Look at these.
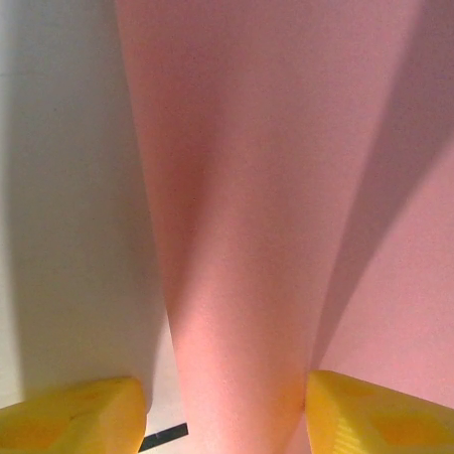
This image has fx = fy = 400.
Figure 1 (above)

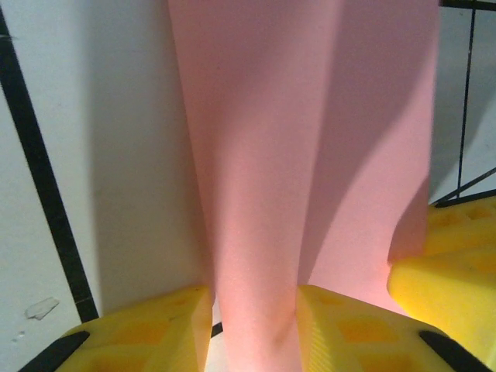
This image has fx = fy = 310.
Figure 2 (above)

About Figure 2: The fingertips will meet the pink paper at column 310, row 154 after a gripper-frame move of 19 millimetres right, 38 millimetres up and 24 millimetres forward.
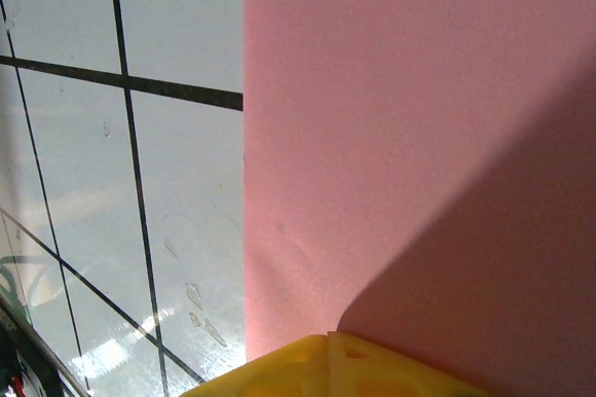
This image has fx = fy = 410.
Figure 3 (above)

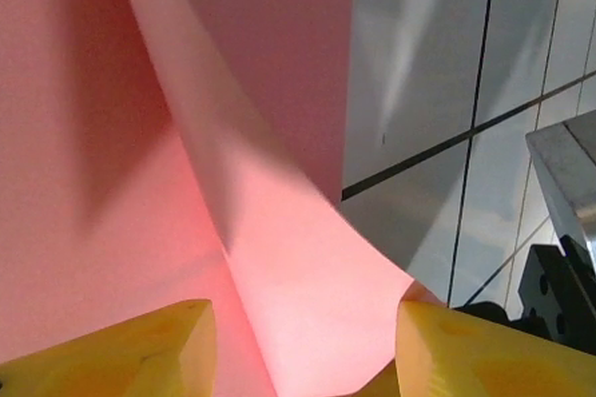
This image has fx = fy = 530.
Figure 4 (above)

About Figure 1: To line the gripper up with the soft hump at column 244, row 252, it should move 5 millimetres right and 33 millimetres up.
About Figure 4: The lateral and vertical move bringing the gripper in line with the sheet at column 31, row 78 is 43 millimetres left and 44 millimetres up.
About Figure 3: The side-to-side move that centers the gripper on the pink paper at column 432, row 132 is 16 millimetres right.
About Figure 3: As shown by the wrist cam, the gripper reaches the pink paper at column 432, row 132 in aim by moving up.
